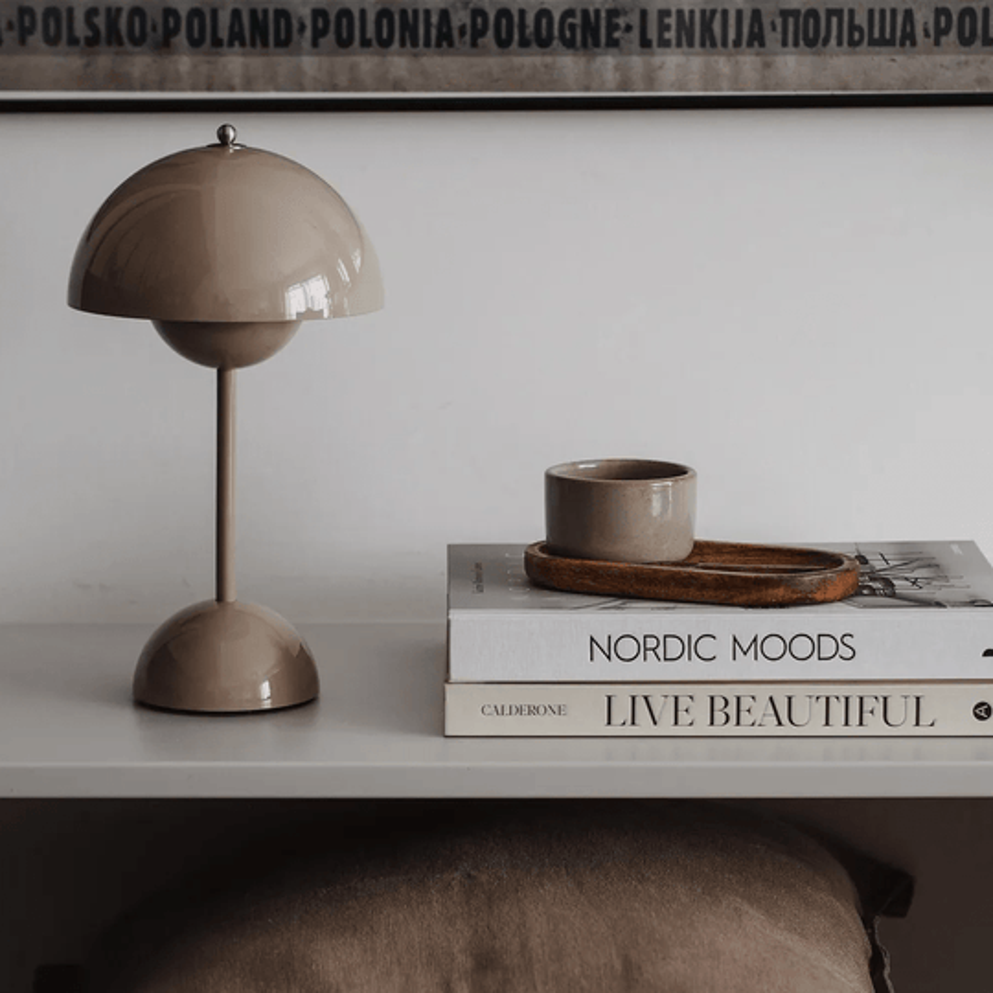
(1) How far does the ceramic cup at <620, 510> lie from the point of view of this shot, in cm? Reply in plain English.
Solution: Somewhere near 105.4 centimetres.
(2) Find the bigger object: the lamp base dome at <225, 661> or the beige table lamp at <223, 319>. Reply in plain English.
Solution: The beige table lamp, by longest dimension.
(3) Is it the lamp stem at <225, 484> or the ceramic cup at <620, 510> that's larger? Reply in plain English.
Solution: The lamp stem, I'd say.
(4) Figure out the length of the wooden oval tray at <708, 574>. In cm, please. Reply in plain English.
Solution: My estimate is 16.8 centimetres.
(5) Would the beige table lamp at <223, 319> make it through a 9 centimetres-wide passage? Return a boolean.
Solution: false
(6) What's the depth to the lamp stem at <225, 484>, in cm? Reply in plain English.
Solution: Its depth is about 108.4 centimetres.
